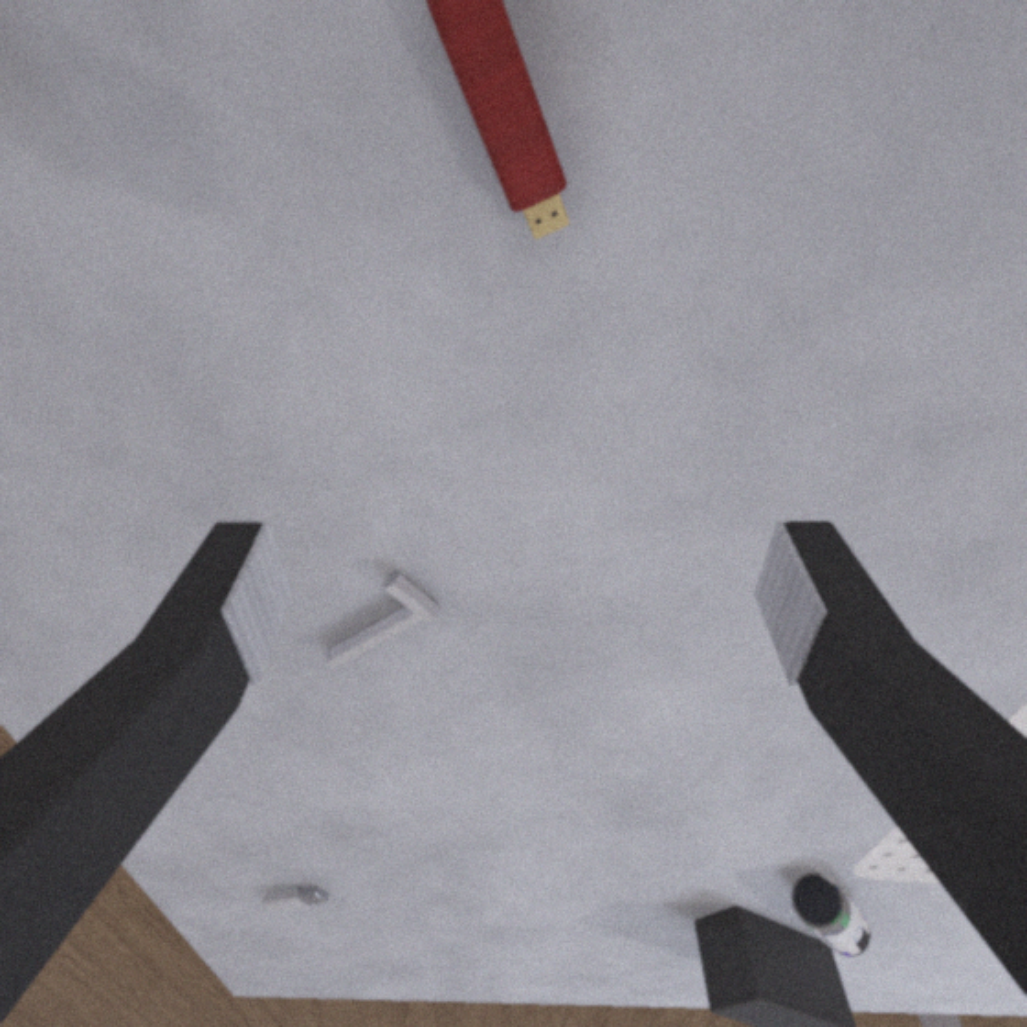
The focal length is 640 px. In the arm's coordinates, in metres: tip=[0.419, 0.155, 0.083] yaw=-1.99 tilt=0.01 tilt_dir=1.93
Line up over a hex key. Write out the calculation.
Hex key: pixel (387, 624)
Spot straight below the gripper: (523, 389)
Error right in the image ≈ -0.045 m
Error up in the image ≈ -0.085 m
Image right, in the arm's axes = (cos(yaw), sin(yaw)) = (cos(-1.99), sin(-1.99)) = (-0.407, -0.913)
Image up, in the arm's axes = (-sin(yaw), cos(yaw)) = (0.913, -0.407)
Move = error right × image right + error up × image up = -0.045 × (-0.407, -0.913) + (-0.085) × (0.913, -0.407) = (-0.059, 0.076) m
New position = tip + move = (0.419, 0.155) + (-0.059, 0.076) = (0.360, 0.231) m
Distance to move = √((-0.059)² + 0.076²) = 0.096 m
Already lined up (within 0.02 m)? 0.096 ≥ 0.02, so no
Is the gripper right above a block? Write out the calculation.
Block: pixel (769, 972)
Spot straight below the gripper: (523, 389)
Error right in the image ≈ 0.137 m
Error up in the image ≈ -0.342 m
Image right, in the arm's axes = (cos(yaw), sin(yaw)) = (cos(-1.99), sin(-1.99)) = (-0.407, -0.913)
Image up, in the arm's axes = (-sin(yaw), cos(yaw)) = (0.913, -0.407)
Move = error right × image right + error up × image up = 0.137 × (-0.407, -0.913) + (-0.342) × (0.913, -0.407) = (-0.368, 0.014) m
New position = tip + move = (0.419, 0.155) + (-0.368, 0.014) = (0.051, 0.169) m
Distance to move = √((-0.368)² + 0.014²) = 0.368 m
Lined up (within 0.02 m)? 0.368 ≥ 0.02, so no
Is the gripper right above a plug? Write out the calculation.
Plug: pixel (503, 107)
Spot straight below the gripper: (523, 389)
Error right in the image ≈ -0.004 m
Error up in the image ≈ 0.063 m
Image right, in the arm's axes = (cos(yaw), sin(yaw)) = (cos(-1.99), sin(-1.99)) = (-0.407, -0.913)
Image up, in the arm's axes = (-sin(yaw), cos(yaw)) = (0.913, -0.407)
Move = error right × image right + error up × image up = -0.004 × (-0.407, -0.913) + 0.063 × (0.913, -0.407) = (0.059, -0.022) m
New position = tip + move = (0.419, 0.155) + (0.059, -0.022) = (0.478, 0.133) m
Distance to move = √(0.059² + (-0.022)²) = 0.063 m
Lined up (within 0.02 m)? 0.063 ≥ 0.02, so no
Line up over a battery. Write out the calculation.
Battery: pixel (831, 914)
Spot straight below the gripper: (523, 389)
Error right in the image ≈ 0.157 m
Error up in the image ≈ -0.286 m
Image right, in the arm's axes = (cos(yaw), sin(yaw)) = (cos(-1.99), sin(-1.99)) = (-0.407, -0.913)
Image up, in the arm's axes = (-sin(yaw), cos(yaw)) = (0.913, -0.407)
Move = error right × image right + error up × image up = 0.157 × (-0.407, -0.913) + (-0.286) × (0.913, -0.407) = (-0.325, -0.027) m
New position = tip + move = (0.419, 0.155) + (-0.325, -0.027) = (0.094, 0.128) m
Distance to move = √((-0.325)² + (-0.027)²) = 0.326 m
Already lined up (within 0.02 m)? 0.326 ≥ 0.02, so no
